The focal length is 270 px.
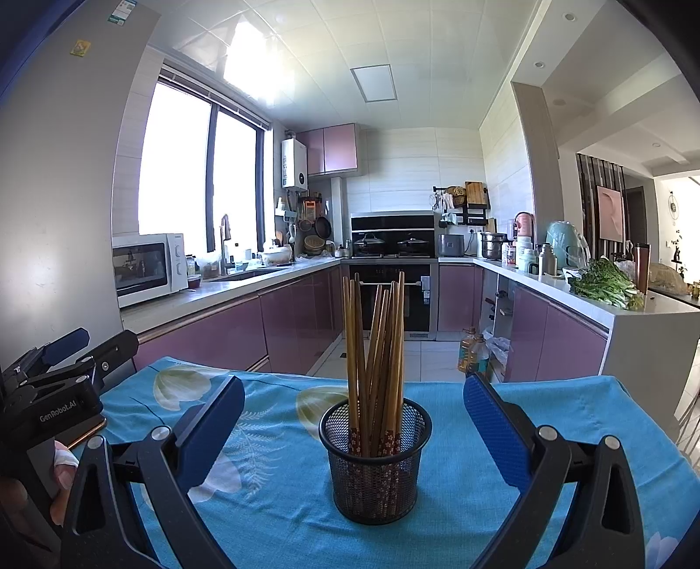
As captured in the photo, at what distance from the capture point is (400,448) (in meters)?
0.21

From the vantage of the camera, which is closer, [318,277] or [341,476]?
[341,476]

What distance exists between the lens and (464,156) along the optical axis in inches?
96.02

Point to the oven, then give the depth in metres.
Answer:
(379, 275), 2.427 metres

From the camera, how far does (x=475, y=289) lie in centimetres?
221.5

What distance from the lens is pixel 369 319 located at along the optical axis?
8.364 ft

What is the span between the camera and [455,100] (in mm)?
1767

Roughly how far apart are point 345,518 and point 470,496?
11.8 cm

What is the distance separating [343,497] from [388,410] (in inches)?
3.43

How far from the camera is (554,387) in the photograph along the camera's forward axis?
0.32 m

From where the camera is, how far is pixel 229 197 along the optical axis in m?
1.90

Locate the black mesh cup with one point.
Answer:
[374,460]

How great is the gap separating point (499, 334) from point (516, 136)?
146.8cm

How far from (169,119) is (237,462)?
6.266 ft

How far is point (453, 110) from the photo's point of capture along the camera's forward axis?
1.97 meters

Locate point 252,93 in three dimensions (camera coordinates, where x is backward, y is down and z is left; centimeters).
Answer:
(-157.1, -170.0, 80.9)

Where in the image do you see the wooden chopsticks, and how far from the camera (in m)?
(376, 351), 0.243 m

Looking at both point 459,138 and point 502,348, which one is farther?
point 459,138

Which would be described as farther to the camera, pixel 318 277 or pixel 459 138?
pixel 459 138

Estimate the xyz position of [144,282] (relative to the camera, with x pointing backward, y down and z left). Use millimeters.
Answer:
(-756, -74, 752)
